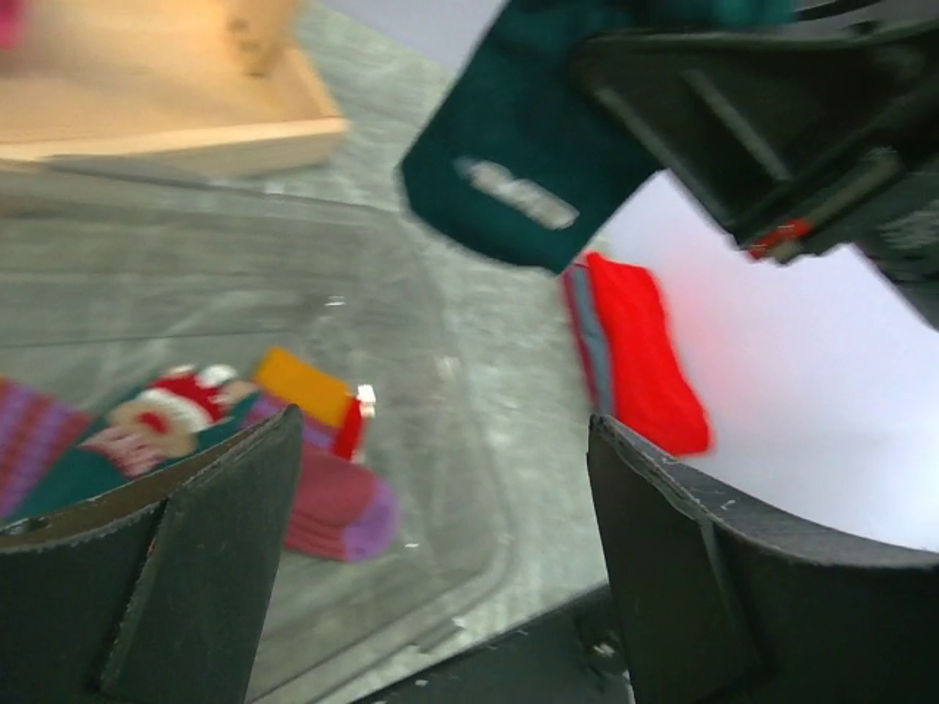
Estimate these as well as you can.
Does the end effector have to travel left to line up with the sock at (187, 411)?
yes
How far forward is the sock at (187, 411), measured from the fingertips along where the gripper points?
11.3 cm
